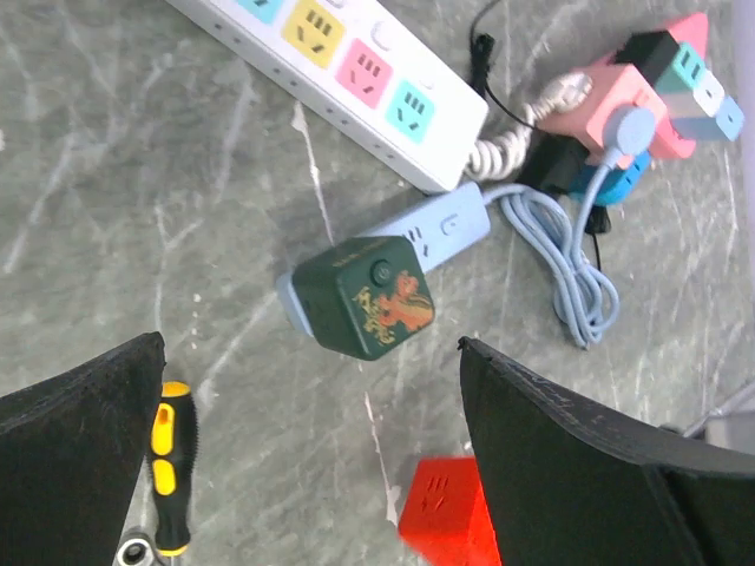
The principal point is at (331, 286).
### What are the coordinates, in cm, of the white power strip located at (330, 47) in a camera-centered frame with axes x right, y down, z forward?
0.0, -14.9, 31.7

